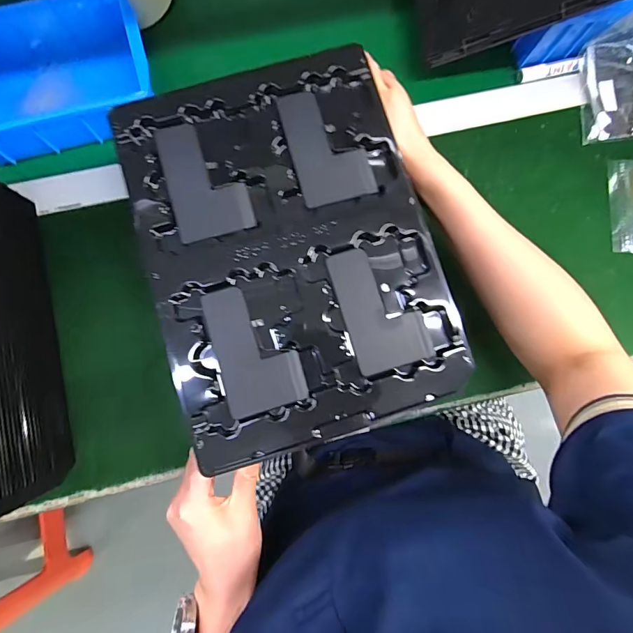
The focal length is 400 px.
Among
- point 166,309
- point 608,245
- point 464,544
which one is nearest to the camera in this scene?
point 464,544

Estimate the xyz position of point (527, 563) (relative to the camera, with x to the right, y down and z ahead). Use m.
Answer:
(0.103, 0.121, 0.205)

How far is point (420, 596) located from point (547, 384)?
0.725 feet

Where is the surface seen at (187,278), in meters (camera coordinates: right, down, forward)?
(-0.098, -0.029, 0.302)

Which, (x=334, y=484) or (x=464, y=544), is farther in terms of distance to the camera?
(x=334, y=484)

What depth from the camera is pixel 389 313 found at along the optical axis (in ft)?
1.022

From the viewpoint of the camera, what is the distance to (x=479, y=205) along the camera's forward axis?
353mm

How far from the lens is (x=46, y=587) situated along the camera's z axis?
0.976 meters

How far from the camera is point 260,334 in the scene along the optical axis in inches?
12.04

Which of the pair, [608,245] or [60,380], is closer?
[60,380]

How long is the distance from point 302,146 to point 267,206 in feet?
0.190

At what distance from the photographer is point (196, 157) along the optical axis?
314 millimetres

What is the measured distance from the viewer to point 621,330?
444 mm

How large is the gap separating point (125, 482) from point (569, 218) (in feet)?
1.827

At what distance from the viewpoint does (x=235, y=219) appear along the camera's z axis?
31.1cm

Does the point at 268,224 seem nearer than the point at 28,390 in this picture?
Yes

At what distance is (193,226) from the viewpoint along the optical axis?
0.308 meters

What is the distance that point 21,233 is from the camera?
0.394m

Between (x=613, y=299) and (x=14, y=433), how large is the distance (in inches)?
23.62

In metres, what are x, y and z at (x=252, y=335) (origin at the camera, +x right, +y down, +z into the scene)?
(-0.049, 0.014, 0.305)

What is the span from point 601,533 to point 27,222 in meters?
0.526

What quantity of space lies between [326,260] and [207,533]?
0.232 meters

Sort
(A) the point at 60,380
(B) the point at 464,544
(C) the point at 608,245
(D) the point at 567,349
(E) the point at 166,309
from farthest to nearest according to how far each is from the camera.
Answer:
(C) the point at 608,245
(A) the point at 60,380
(D) the point at 567,349
(E) the point at 166,309
(B) the point at 464,544
